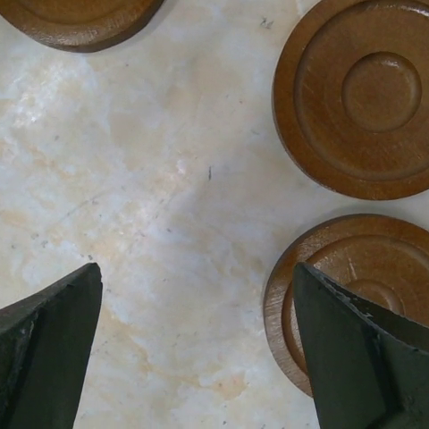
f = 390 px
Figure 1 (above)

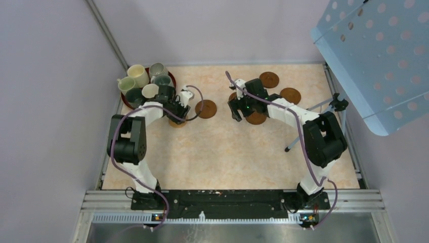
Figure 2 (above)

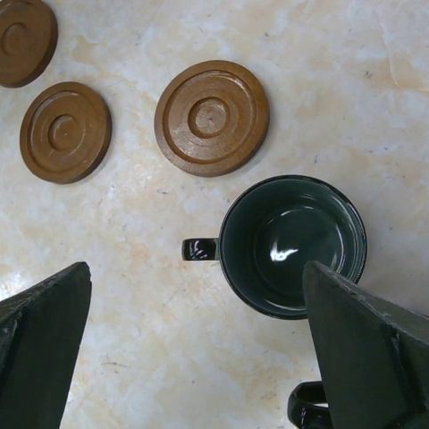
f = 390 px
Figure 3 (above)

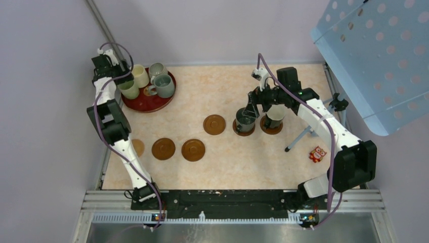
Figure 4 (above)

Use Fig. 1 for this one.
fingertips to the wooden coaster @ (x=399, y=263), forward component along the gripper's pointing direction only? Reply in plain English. The wooden coaster @ (x=399, y=263) is 31 millimeters ahead.
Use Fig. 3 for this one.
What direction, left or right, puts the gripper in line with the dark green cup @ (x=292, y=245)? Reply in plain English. From what I can see, right.
